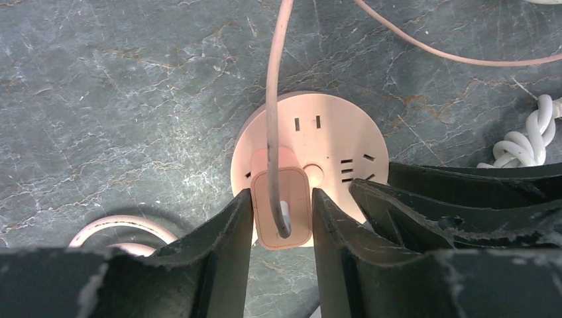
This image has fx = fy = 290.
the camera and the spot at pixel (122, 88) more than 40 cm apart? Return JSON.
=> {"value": false}
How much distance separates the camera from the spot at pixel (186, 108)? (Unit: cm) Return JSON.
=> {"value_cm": 18.8}
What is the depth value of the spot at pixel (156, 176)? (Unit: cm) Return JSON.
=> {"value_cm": 19.7}
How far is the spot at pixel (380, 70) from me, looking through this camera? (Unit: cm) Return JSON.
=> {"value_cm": 19.5}
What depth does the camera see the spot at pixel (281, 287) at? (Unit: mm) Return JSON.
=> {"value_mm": 233}
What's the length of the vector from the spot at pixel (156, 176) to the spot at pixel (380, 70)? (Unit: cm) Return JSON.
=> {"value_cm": 17.1}
